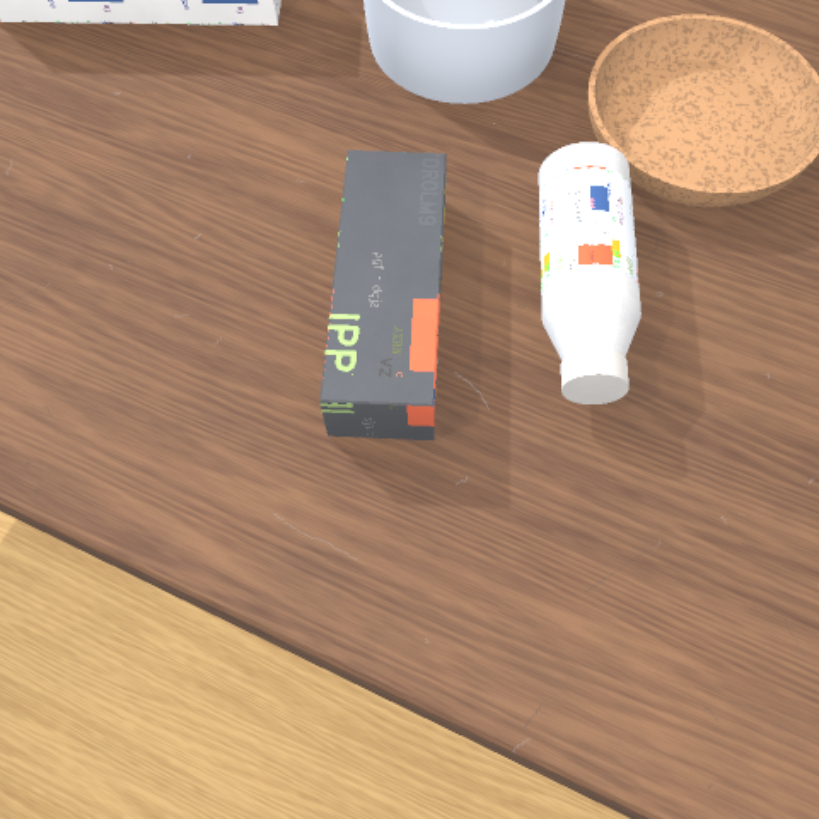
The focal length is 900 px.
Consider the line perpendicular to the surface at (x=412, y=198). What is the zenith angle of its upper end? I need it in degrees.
0
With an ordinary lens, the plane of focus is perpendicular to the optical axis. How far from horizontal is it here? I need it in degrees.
26
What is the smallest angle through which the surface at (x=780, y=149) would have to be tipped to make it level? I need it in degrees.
0
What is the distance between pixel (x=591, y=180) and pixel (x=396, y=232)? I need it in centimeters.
9.7
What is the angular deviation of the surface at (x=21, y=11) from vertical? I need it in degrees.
0
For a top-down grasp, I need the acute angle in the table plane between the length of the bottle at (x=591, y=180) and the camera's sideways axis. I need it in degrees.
88
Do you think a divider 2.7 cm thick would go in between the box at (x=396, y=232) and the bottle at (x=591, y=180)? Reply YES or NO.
YES
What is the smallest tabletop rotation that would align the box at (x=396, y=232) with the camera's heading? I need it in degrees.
5
